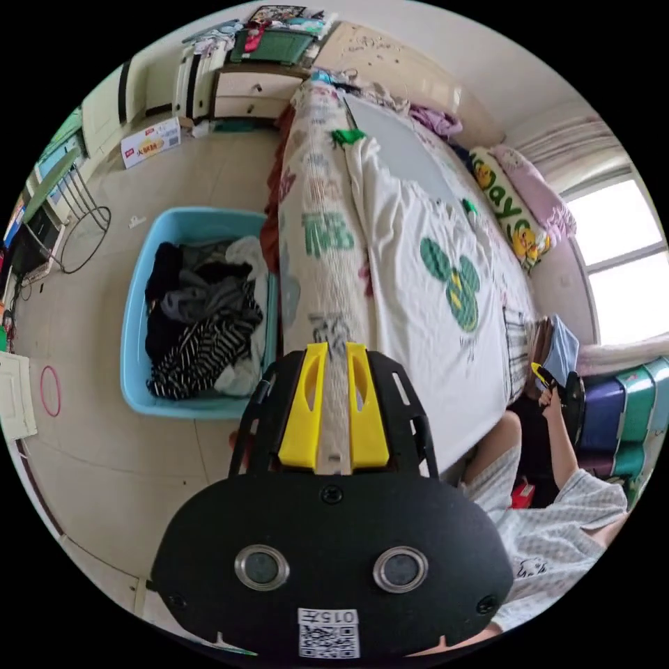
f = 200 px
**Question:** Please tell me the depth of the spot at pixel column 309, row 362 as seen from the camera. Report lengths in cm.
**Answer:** Around 10.3 cm.

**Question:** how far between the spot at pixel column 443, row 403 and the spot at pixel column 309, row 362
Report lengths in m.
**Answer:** It's about 0.342 m.

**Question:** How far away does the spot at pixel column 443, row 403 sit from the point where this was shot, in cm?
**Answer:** Estimated at 33.7 cm.

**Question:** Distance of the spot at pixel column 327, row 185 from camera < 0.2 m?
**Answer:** nope

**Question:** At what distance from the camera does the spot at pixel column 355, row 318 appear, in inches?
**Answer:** About 11.7 in.

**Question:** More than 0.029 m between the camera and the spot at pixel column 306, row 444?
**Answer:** yep

